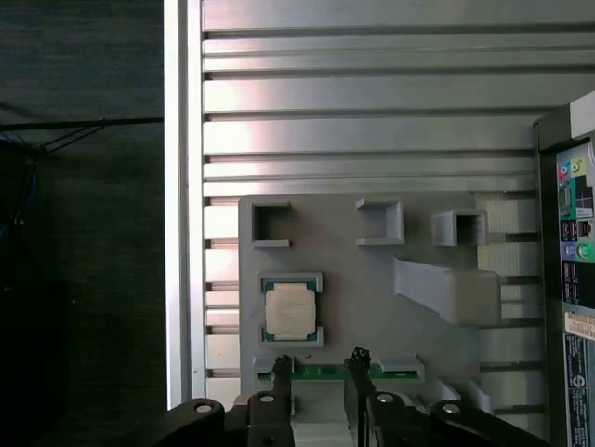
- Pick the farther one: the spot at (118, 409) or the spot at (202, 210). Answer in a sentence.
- It's the spot at (118, 409).
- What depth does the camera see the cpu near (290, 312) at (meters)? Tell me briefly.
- Approximately 0.319 m.
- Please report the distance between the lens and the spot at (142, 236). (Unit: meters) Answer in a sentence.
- The spot at (142, 236) sits about 1.156 m away.
